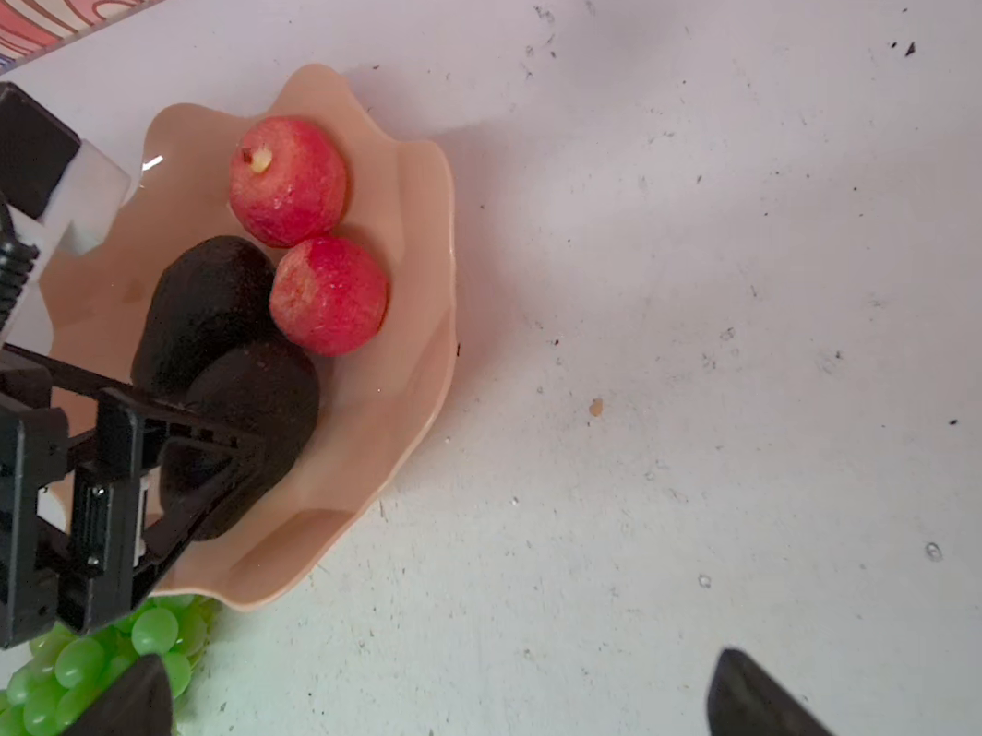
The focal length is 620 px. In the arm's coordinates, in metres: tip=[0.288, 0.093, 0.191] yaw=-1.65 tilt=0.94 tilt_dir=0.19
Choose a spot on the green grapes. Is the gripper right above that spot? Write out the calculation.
Green grapes: at (60, 693)
Spot straight below the gripper: (583, 648)
Gap right in the picture ≈ -0.204 m
Gap up in the picture ≈ -0.014 m
Picture right, in the arm's axes = (cos(yaw), sin(yaw)) = (cos(-1.65), sin(-1.65)) = (-0.079, -0.997)
Picture up, in the arm's axes = (-sin(yaw), cos(yaw)) = (0.997, -0.079)
Move = gap right * picture right + gap up * picture up = -0.204 * (-0.079, -0.997) + (-0.014) * (0.997, -0.079) = (0.002, 0.204) m
New position = tip + move = (0.288, 0.093) + (0.002, 0.204) = (0.290, 0.297) m
Distance to move = sqrt(0.002^2 + 0.204^2) = 0.204 m
Lined up (within 0.02 m)? 0.204 >= 0.02, so no
